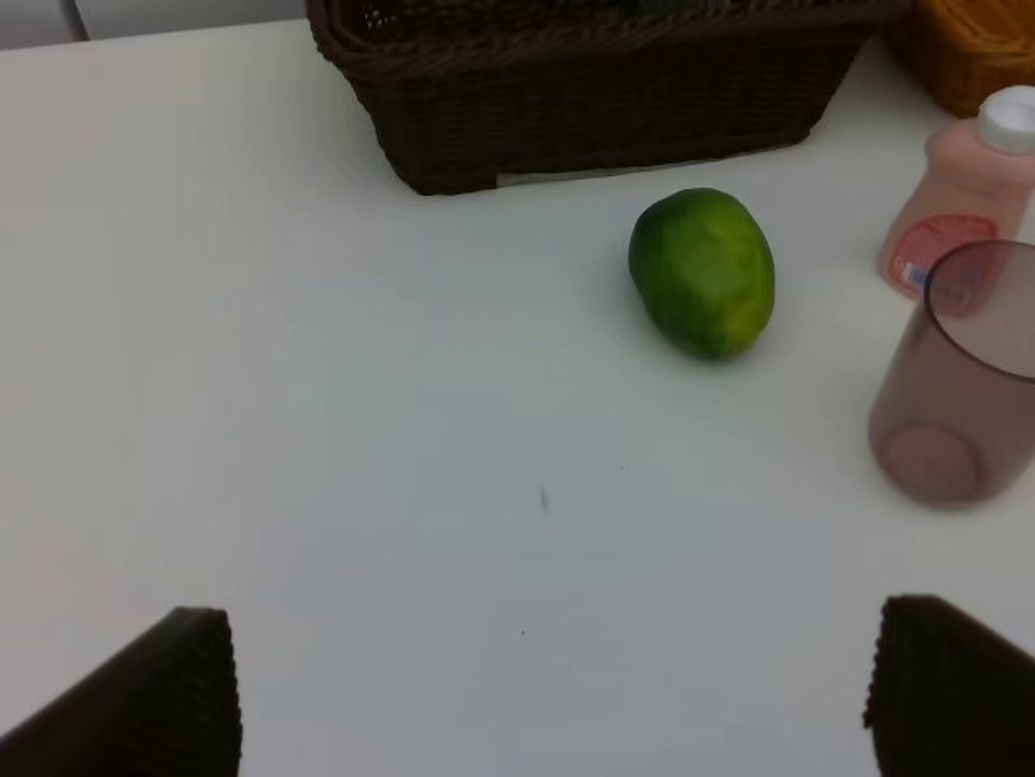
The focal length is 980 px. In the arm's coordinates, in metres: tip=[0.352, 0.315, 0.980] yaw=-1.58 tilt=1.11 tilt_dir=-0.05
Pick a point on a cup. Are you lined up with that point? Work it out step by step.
Cup: at (956, 381)
Spot straight below the gripper: below the picture
Offset right in the picture ~ 0.168 m
Offset up in the picture ~ 0.180 m
Picture right, in the arm's axes = (cos(yaw), sin(yaw)) = (cos(-1.58), sin(-1.58)) = (-0.009, -1.000)
Picture up, in the arm's axes = (-sin(yaw), cos(yaw)) = (1.000, -0.009)
Move = offset right * picture right + offset up * picture up = 0.168 * (-0.009, -1.000) + 0.180 * (1.000, -0.009) = (0.178, -0.170) m
Target = tip + move = (0.352, 0.315) + (0.178, -0.170) = (0.530, 0.145) m
Length of the move = sqrt(0.178**2 + (-0.170)**2) = 0.246 m
Lined up (within 0.02 m)? 0.246 >= 0.02, so no
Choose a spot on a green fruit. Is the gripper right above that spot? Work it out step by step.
Green fruit: at (704, 271)
Spot straight below the gripper: below the picture
Offset right in the picture ~ 0.094 m
Offset up in the picture ~ 0.268 m
Picture right, in the arm's axes = (cos(yaw), sin(yaw)) = (cos(-1.58), sin(-1.58)) = (-0.009, -1.000)
Picture up, in the arm's axes = (-sin(yaw), cos(yaw)) = (1.000, -0.009)
Move = offset right * picture right + offset up * picture up = 0.094 * (-0.009, -1.000) + 0.268 * (1.000, -0.009) = (0.267, -0.096) m
Target = tip + move = (0.352, 0.315) + (0.267, -0.096) = (0.619, 0.219) m
Length of the move = sqrt(0.267**2 + (-0.096)**2) = 0.284 m
Lined up (within 0.02 m)? 0.284 >= 0.02, so no
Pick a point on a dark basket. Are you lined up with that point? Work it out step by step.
Dark basket: at (599, 81)
Spot straight below the gripper: below the picture
Offset right in the picture ~ 0.049 m
Offset up in the picture ~ 0.369 m
Picture right, in the arm's axes = (cos(yaw), sin(yaw)) = (cos(-1.58), sin(-1.58)) = (-0.009, -1.000)
Picture up, in the arm's axes = (-sin(yaw), cos(yaw)) = (1.000, -0.009)
Move = offset right * picture right + offset up * picture up = 0.049 * (-0.009, -1.000) + 0.369 * (1.000, -0.009) = (0.369, -0.052) m
Target = tip + move = (0.352, 0.315) + (0.369, -0.052) = (0.721, 0.263) m
Length of the move = sqrt(0.369**2 + (-0.052)**2) = 0.373 m
Lined up (within 0.02 m)? 0.373 >= 0.02, so no
